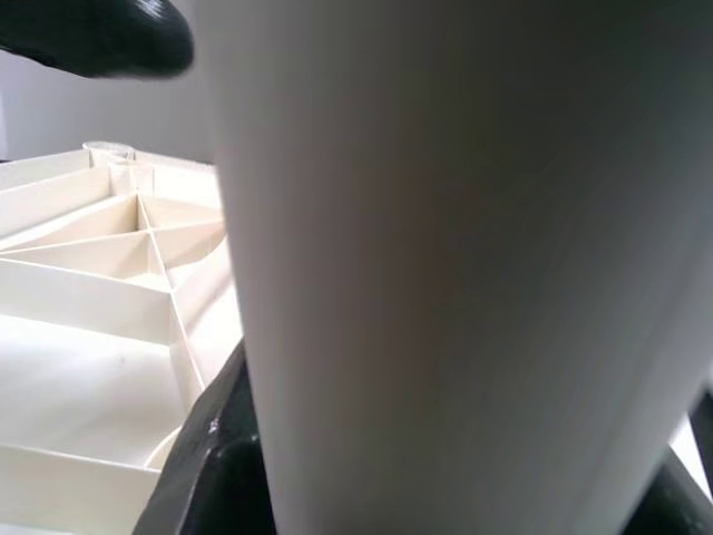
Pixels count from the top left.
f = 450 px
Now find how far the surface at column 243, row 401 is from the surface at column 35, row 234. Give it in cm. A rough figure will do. approximately 39 cm
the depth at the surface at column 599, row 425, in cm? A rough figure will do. approximately 6 cm
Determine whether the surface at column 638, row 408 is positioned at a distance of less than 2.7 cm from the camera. no
